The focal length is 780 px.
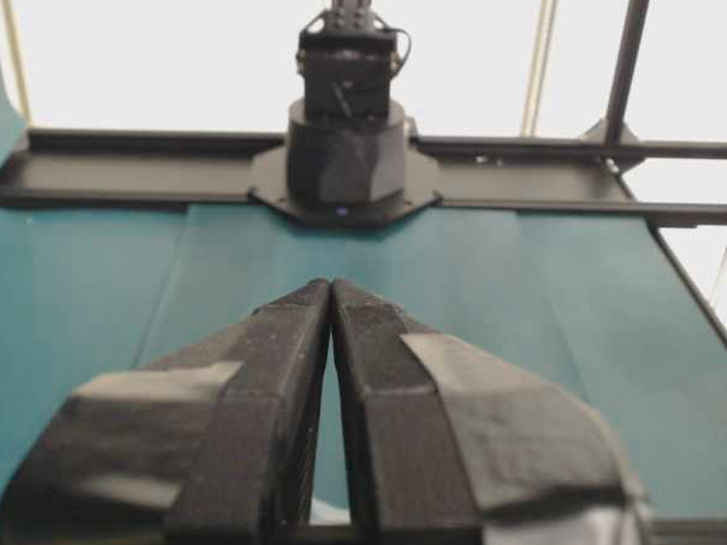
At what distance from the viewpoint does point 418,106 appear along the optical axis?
4.294ft

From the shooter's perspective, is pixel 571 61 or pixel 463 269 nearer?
pixel 463 269

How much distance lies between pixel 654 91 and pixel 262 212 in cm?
77.5

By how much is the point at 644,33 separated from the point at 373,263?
0.421 metres

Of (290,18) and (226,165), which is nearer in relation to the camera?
(226,165)

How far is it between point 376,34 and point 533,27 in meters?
0.630

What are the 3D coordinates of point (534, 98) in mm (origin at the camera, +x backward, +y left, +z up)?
(-1280, -282, 287)

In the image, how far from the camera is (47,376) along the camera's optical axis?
0.577m

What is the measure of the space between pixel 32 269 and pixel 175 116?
707 millimetres

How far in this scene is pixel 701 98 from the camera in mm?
1250

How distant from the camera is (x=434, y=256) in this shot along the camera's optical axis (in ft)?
2.398

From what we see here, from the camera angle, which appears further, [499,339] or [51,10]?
[51,10]

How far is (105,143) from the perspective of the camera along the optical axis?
91.9 centimetres

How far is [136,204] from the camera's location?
79.9 centimetres

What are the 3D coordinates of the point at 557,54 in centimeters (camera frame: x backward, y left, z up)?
(-124.9, -31.2, 35.1)

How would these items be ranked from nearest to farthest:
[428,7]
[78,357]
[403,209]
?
[78,357]
[403,209]
[428,7]

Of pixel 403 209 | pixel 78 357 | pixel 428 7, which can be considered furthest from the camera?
pixel 428 7

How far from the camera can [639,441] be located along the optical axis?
1.788 feet

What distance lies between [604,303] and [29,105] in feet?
3.584

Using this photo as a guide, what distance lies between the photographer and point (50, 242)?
74.5 centimetres

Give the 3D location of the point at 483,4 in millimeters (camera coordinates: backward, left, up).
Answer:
(-1207, -187, 418)

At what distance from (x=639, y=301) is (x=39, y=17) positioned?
1.074m

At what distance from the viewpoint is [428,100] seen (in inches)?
51.23
